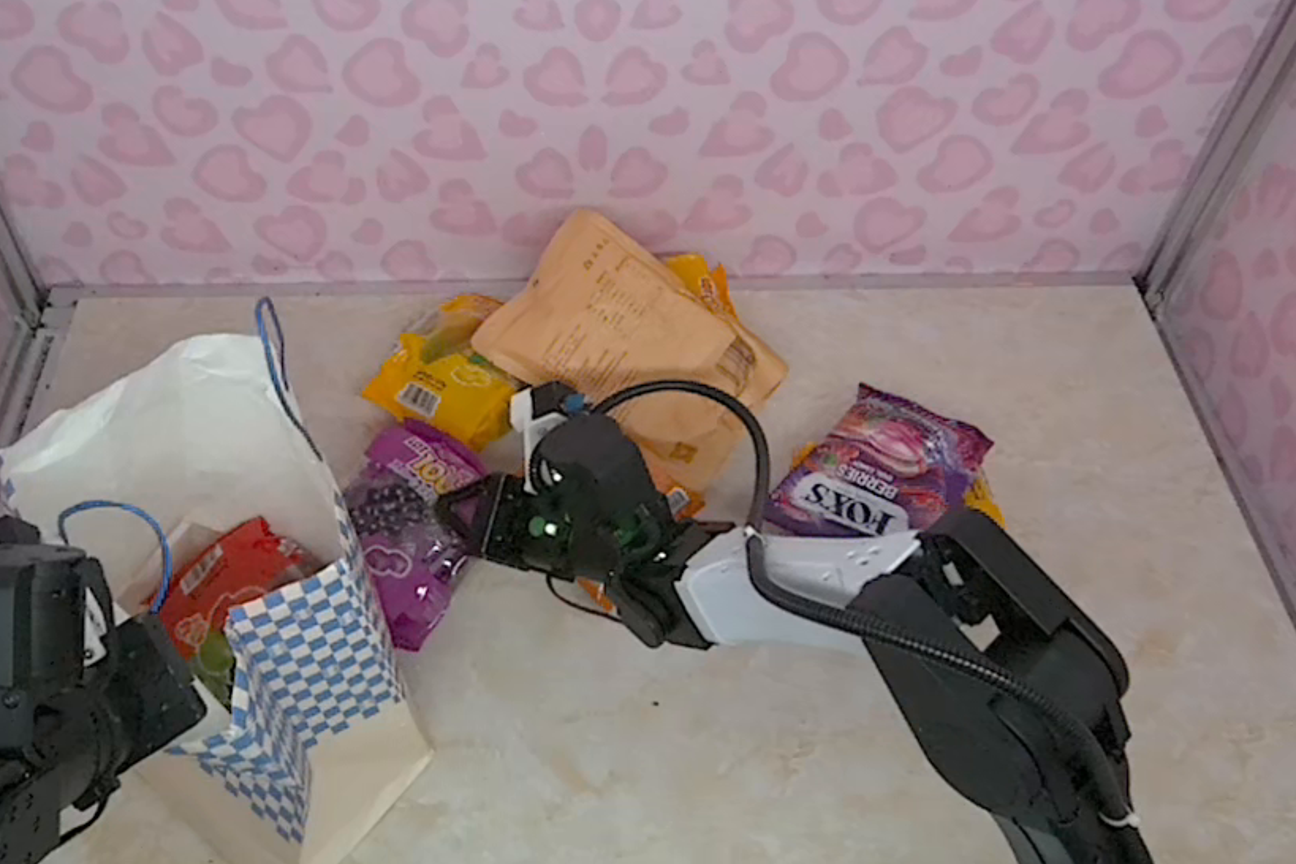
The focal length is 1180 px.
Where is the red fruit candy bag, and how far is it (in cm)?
(206, 583), 92.9 cm
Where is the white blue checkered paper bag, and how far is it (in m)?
(315, 730), 0.812 m
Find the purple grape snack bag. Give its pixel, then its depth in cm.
(416, 565), 92.3 cm
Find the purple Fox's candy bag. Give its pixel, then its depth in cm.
(883, 464), 98.6 cm
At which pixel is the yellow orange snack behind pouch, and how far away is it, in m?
(690, 265), 1.178 m
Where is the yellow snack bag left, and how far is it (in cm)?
(434, 375), 108.7 cm
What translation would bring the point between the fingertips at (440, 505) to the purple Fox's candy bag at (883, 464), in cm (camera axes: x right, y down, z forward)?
36.8, -3.4, 0.8
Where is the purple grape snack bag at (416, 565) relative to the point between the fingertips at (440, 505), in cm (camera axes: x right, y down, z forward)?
-1.4, 4.1, -5.5
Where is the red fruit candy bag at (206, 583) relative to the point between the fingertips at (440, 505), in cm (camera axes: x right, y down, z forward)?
-18.0, 5.6, -5.0
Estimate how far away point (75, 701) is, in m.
0.562
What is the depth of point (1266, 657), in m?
0.980
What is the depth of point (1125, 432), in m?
1.127
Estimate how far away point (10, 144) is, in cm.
112.0
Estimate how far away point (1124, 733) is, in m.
0.594
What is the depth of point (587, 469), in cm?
78.9
